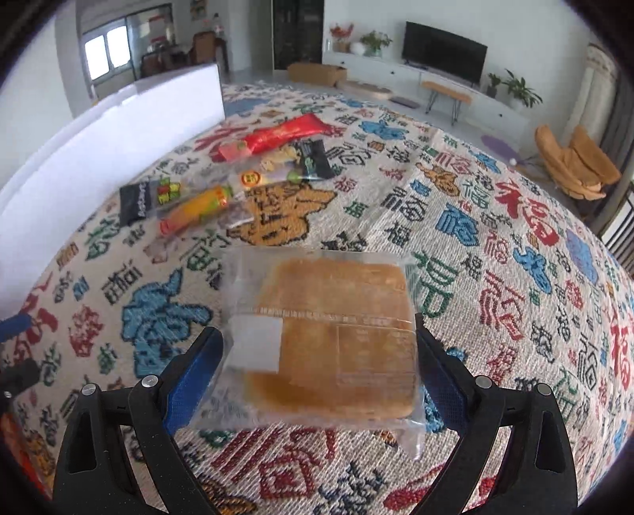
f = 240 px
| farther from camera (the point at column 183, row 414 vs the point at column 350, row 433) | The point at column 350, row 433 |
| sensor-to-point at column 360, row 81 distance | 214.2 cm |
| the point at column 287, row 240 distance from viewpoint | 17.9 cm |
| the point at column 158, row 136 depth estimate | 24.1 cm |
